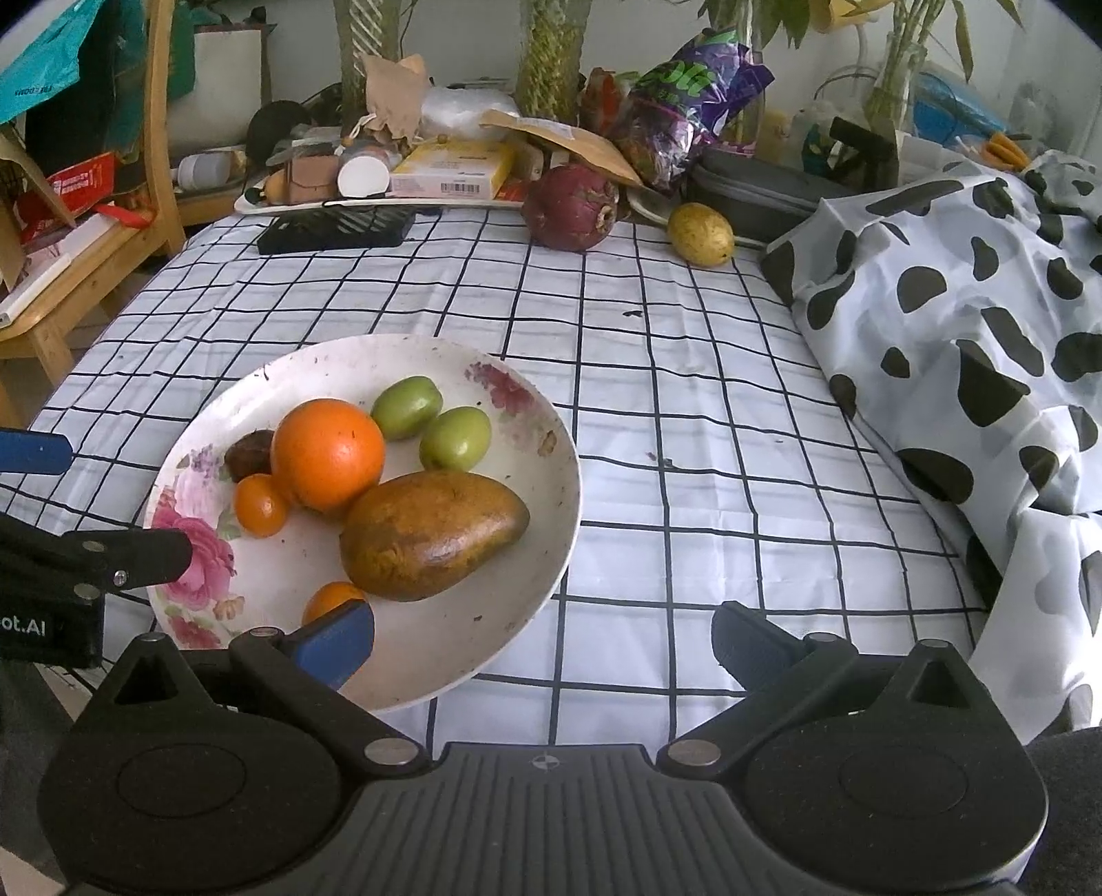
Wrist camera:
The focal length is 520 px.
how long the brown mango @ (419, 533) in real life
about 7.3 cm
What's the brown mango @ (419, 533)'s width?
about 4.7 cm
